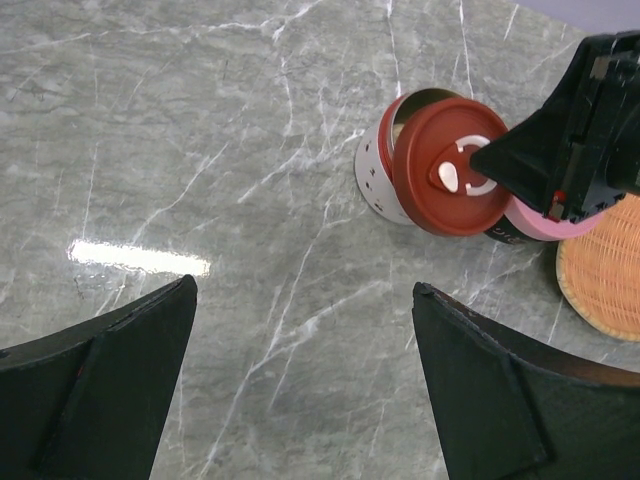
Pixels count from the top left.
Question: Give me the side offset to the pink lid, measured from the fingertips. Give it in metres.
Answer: Should be 0.197 m to the right.

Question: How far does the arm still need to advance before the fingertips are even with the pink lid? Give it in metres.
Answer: 0.169 m ahead.

